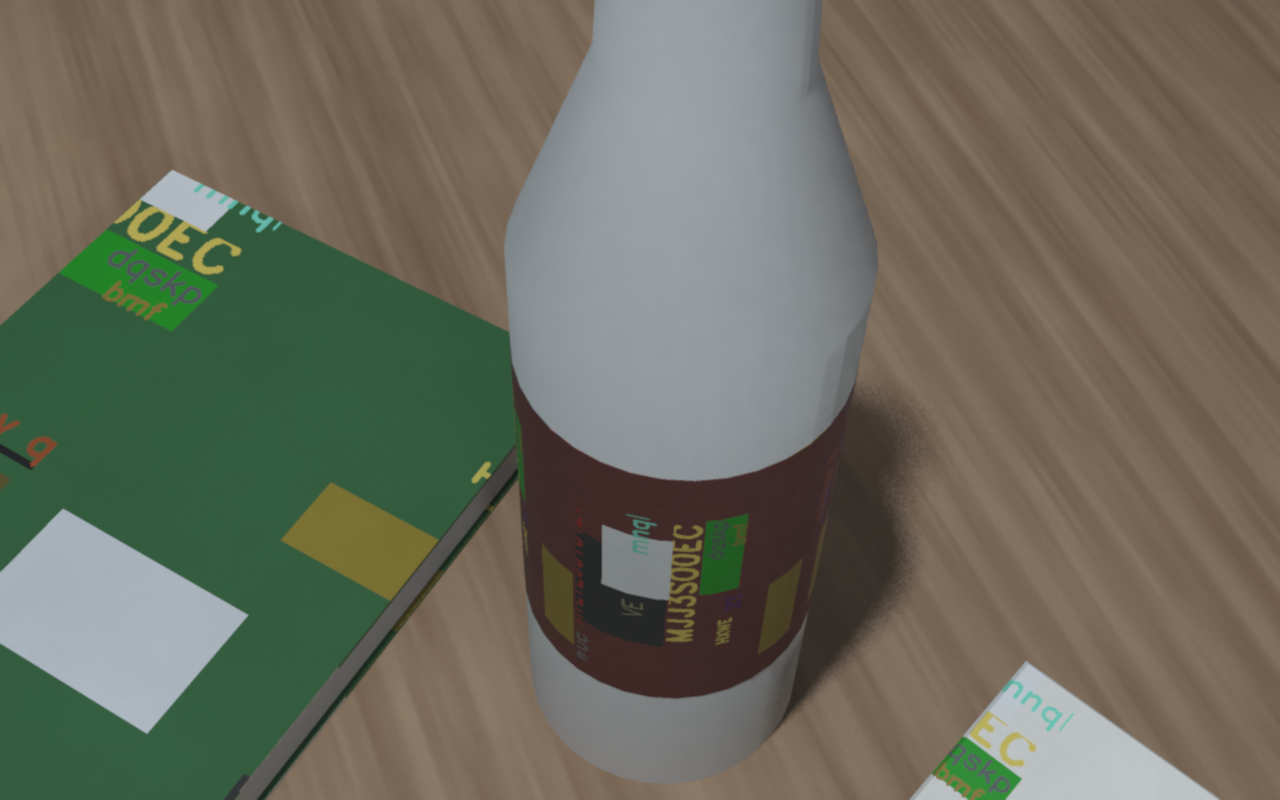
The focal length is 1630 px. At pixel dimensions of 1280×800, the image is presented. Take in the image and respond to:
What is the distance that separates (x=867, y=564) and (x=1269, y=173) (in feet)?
0.609

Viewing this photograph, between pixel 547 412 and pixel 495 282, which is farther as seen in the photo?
pixel 495 282

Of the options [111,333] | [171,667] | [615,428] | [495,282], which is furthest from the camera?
[495,282]

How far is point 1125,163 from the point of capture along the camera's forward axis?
47.3cm

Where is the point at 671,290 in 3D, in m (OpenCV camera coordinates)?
(0.005, -0.016, 0.234)

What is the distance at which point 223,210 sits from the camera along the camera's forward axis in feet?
1.423

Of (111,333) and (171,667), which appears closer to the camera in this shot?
(171,667)

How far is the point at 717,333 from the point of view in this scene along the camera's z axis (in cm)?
23.8

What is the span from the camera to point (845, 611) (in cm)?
38.0

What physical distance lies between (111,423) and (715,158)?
0.720 ft

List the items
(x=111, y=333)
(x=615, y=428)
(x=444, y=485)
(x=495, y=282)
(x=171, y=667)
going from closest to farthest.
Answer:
(x=615, y=428), (x=171, y=667), (x=444, y=485), (x=111, y=333), (x=495, y=282)

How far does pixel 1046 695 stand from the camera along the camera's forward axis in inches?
11.68

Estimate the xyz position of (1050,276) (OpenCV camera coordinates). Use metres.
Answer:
(0.112, -0.034, 0.446)

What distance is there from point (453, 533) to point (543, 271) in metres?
0.148

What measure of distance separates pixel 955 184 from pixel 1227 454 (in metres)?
0.110

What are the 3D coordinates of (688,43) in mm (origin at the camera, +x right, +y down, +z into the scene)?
(6, -46, 210)

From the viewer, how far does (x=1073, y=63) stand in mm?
500

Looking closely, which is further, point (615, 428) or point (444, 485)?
point (444, 485)

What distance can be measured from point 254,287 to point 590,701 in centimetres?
15.2

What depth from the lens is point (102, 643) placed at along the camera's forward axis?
35.4 cm

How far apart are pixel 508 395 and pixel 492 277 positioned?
0.054 m

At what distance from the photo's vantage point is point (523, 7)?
1.673 feet

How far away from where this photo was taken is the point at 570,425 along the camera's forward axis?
0.858 ft
